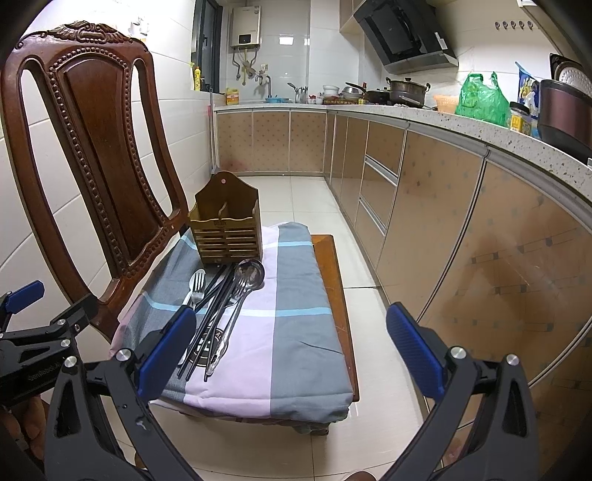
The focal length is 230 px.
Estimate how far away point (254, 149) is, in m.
2.217
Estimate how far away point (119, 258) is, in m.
0.313
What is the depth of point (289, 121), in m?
2.054
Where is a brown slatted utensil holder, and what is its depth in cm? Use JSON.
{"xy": [225, 218], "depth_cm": 45.1}
